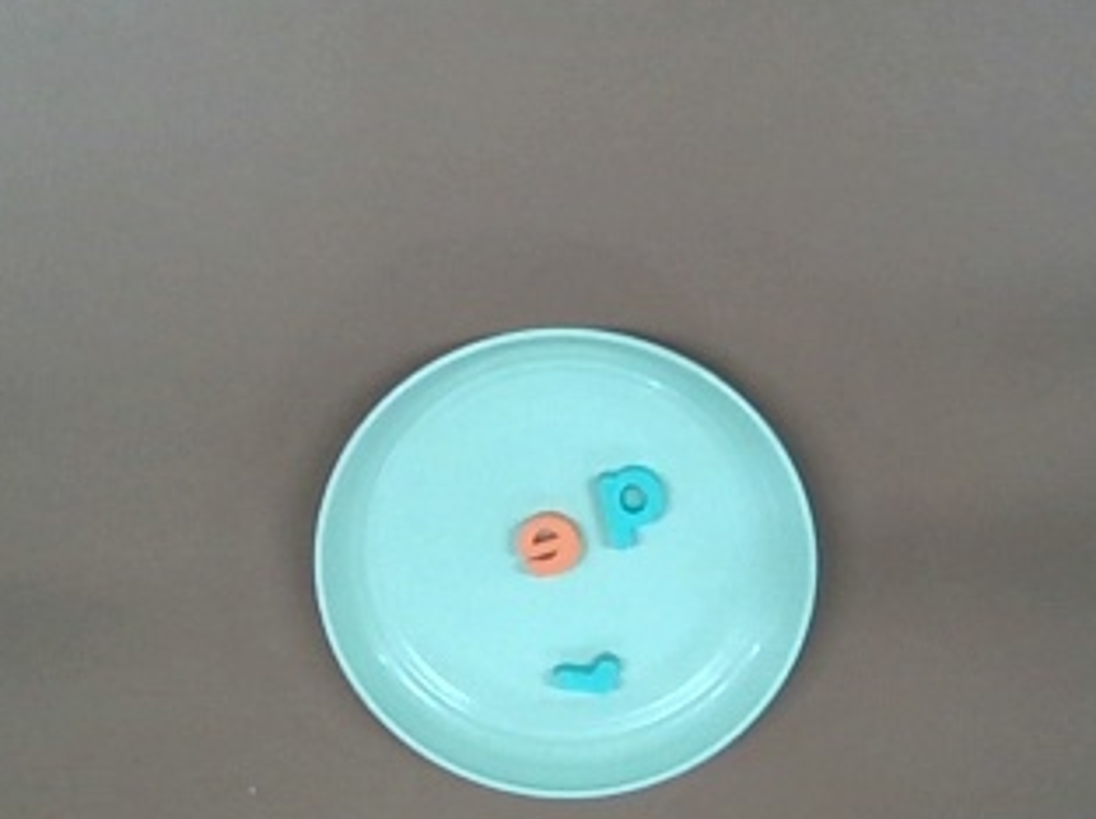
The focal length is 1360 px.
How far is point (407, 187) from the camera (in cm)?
52.1
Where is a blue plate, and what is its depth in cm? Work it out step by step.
Location: (569, 568)
Opposite edges: (316, 563), (814, 563)
Size in the image = 814 − 316 = 498 px
Actual size ≈ 19.7 cm
Depth = focal length × actual size ÷ size in the image = 1360 × 19.7 ÷ 498 = 53.8 cm
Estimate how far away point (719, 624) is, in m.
0.56
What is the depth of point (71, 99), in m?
0.52
